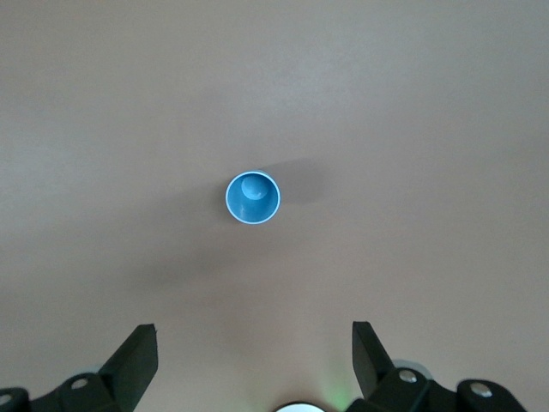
Q1. From the spot at pixel [204, 387], how far is the spot at pixel [397, 143], in mm?
A1. about 600 millimetres

Q2. Estimate the camera's range to the cup. Answer in mm.
A2. about 578 millimetres

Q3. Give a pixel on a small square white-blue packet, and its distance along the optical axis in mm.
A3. no small square white-blue packet in view

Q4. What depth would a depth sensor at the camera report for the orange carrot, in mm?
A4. not visible

